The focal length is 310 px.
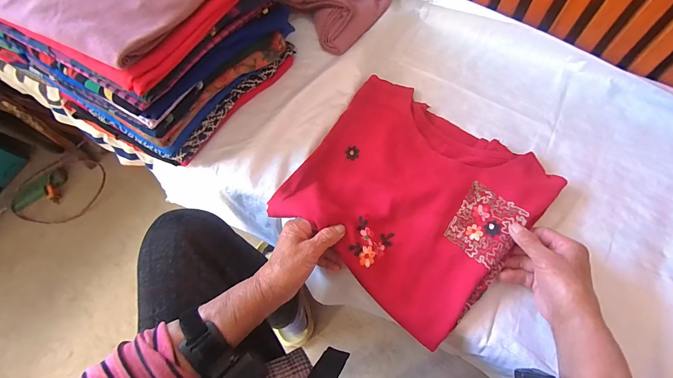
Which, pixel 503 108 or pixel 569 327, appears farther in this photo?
pixel 503 108

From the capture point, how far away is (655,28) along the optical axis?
443mm

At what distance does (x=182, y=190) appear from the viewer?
23.49 inches

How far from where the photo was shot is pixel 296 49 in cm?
56.6

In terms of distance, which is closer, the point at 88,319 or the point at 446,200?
the point at 446,200

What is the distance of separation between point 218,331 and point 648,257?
536mm

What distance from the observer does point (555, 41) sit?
20.46 inches

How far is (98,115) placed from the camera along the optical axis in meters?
0.507

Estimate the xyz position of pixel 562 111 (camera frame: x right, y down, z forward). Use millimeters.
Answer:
(364, -125, 500)

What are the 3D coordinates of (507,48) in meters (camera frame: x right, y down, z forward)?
(0.306, -0.252, 0.555)

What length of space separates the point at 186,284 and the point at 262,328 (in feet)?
0.394

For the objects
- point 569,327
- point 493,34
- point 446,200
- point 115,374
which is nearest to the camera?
point 115,374

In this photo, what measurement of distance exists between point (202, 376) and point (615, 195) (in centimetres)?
57.1

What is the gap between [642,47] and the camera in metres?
0.465

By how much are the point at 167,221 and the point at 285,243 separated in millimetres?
161

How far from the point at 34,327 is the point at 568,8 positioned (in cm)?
133.0

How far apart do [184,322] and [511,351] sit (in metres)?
0.372

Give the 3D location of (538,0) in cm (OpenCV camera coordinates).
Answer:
(32.0, -29.9, 49.1)

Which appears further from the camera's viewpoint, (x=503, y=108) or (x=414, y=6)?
(x=414, y=6)

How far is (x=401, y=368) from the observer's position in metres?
0.713

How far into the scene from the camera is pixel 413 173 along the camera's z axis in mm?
452

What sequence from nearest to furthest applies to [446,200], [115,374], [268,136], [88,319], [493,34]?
[115,374] < [446,200] < [268,136] < [493,34] < [88,319]

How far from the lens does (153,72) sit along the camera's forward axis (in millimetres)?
368
